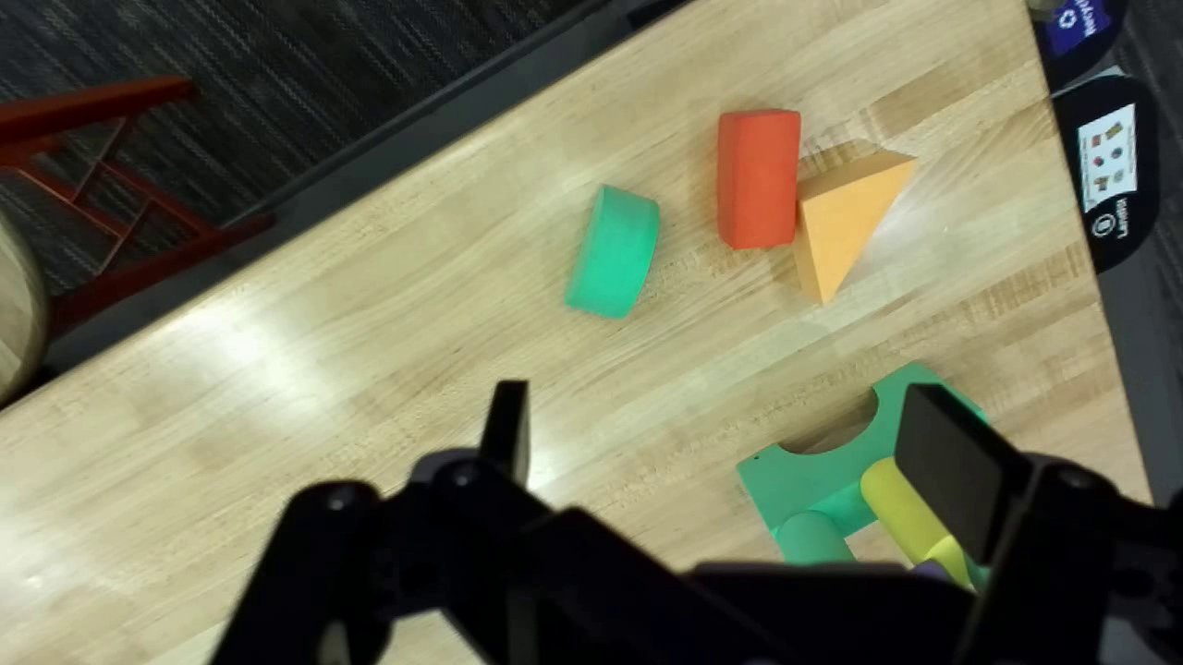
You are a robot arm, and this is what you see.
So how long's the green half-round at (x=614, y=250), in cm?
7.7

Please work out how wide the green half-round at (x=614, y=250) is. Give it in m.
0.044

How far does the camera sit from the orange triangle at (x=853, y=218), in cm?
40.2

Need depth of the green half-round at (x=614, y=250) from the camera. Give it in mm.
394

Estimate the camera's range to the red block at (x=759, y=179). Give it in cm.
38.5

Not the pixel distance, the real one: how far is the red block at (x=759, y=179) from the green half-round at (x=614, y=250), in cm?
9.1

